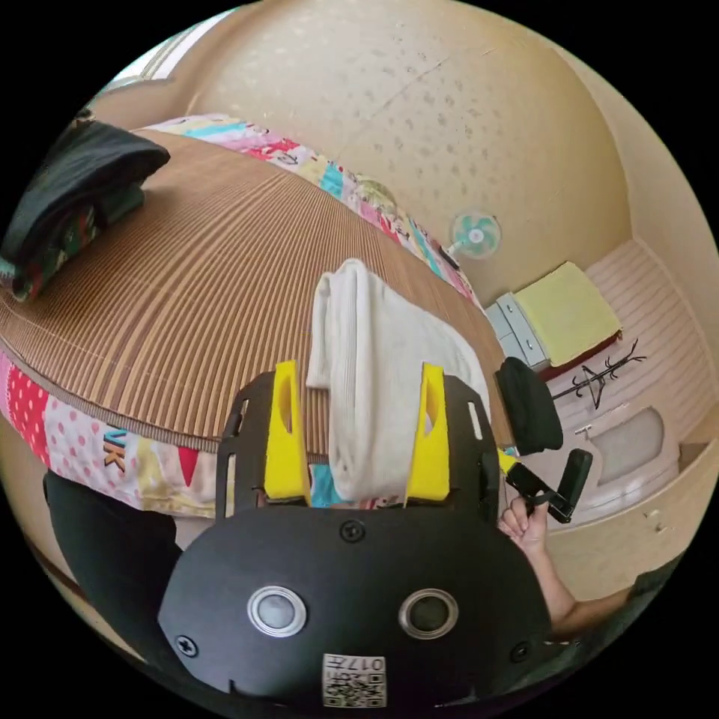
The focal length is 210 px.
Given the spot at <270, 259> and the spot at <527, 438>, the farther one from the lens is the spot at <527, 438>.
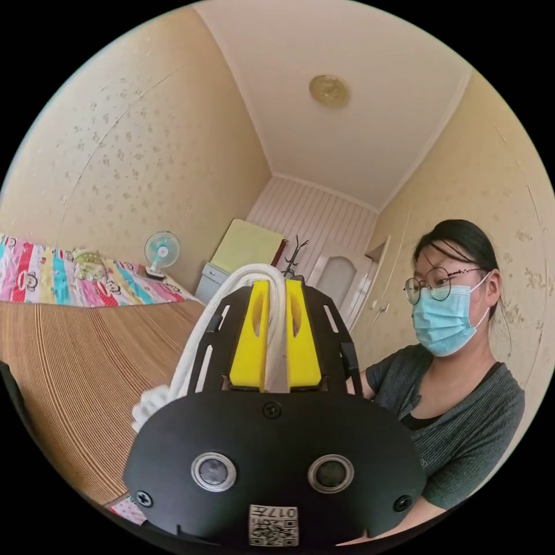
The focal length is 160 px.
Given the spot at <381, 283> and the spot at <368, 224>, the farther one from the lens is the spot at <368, 224>.
